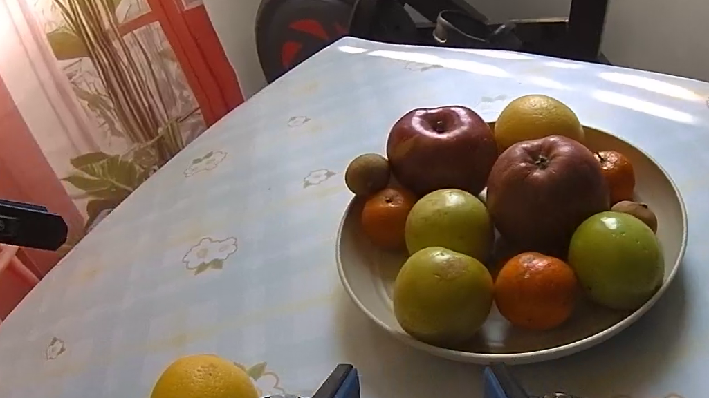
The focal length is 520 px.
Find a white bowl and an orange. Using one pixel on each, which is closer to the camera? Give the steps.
White bowl: pixel (366, 271), depth ≈ 29.4 cm
Orange: pixel (535, 287), depth ≈ 22.9 cm
Compare the depths: 22.9 < 29.4
Answer: orange
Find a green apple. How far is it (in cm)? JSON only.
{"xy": [615, 258], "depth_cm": 22.2}
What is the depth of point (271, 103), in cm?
53.2
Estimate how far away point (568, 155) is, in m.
0.249
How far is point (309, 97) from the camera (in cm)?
52.0
